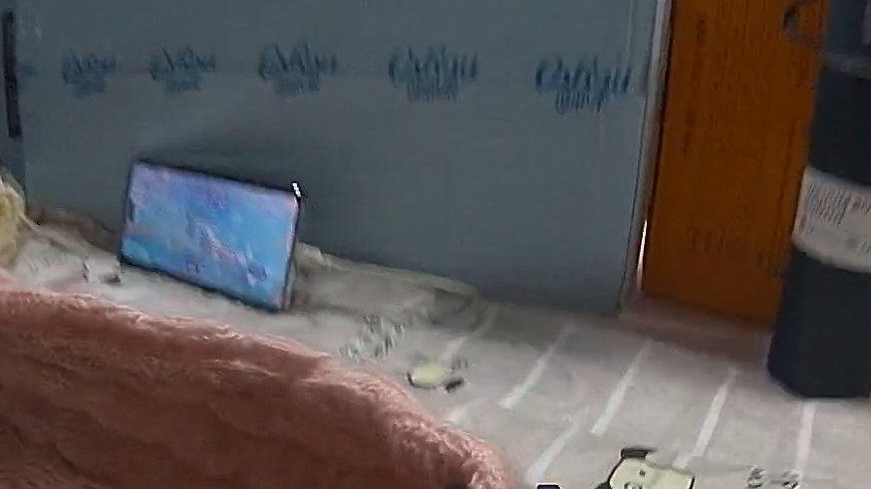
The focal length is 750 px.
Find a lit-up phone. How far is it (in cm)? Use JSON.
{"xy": [212, 234], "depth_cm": 41.9}
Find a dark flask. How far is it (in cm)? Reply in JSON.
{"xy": [857, 181], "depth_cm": 30.9}
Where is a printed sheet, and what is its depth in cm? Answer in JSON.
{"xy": [718, 418], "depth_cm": 33.2}
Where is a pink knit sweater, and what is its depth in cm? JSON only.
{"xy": [120, 450], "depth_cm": 17.5}
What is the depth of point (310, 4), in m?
0.39
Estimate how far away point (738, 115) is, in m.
0.40
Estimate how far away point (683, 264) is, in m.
0.44
